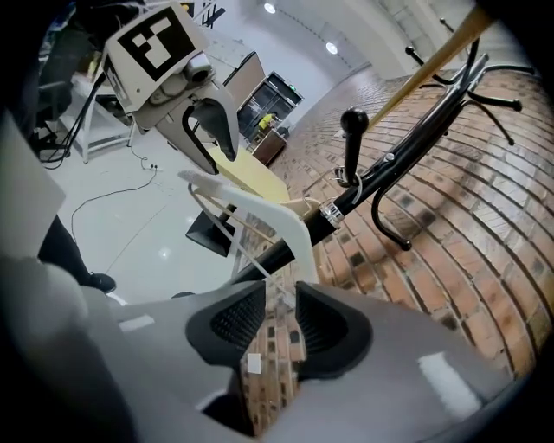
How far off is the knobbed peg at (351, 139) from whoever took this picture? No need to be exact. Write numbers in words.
nine centimetres

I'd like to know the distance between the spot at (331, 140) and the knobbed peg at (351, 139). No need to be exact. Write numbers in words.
one hundred seventeen centimetres

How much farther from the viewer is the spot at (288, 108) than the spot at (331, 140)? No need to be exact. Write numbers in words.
three hundred thirty-two centimetres

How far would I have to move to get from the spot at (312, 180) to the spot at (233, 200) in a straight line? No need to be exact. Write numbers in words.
seventy-eight centimetres

